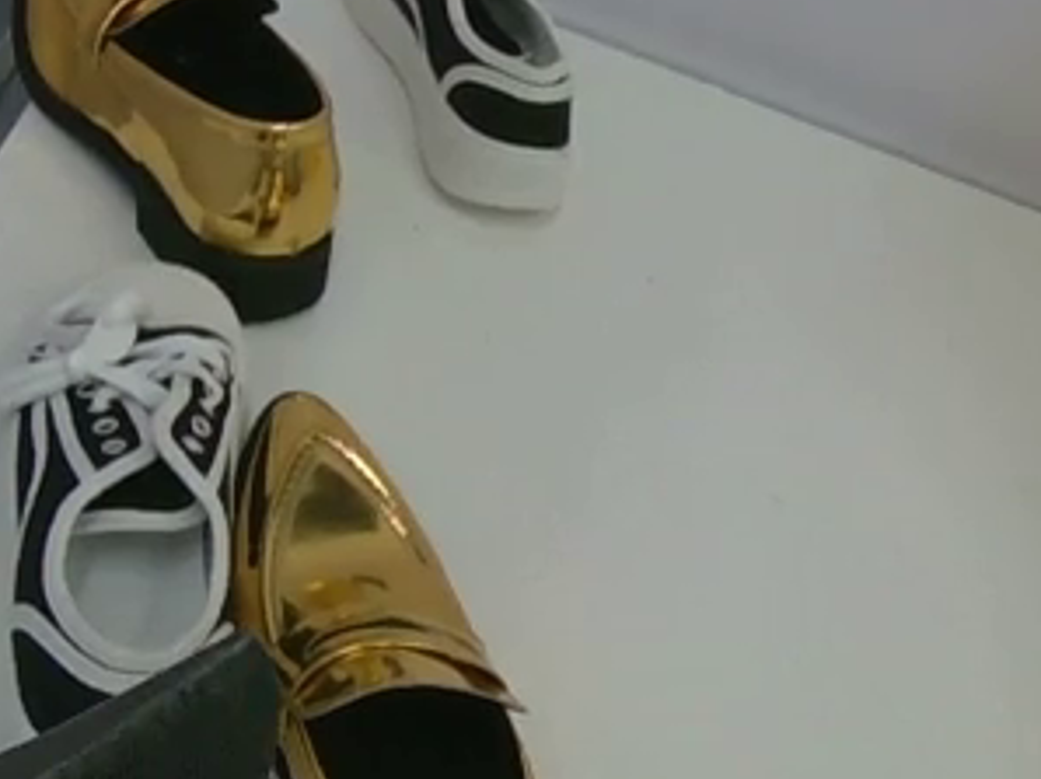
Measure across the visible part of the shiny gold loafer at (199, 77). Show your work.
True size ≈ 9.9 cm
Endpoints: (103, 153), (267, 24)
Size in pixels = sqrt((267 - 103)^2 + (153 - 24)^2) = 209 px
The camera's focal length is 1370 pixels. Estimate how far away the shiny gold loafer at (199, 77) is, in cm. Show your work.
Depth = focal length * true size / size in pixels = 1370 * 9.9 / 209 = 64.9 cm
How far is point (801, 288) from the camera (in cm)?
80.6
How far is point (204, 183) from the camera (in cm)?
59.2
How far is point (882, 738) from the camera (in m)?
0.632
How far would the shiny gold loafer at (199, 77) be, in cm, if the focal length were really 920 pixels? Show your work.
Depth = focal length * true size / size in pixels = 920 * 9.9 / 209 = 43.6 cm
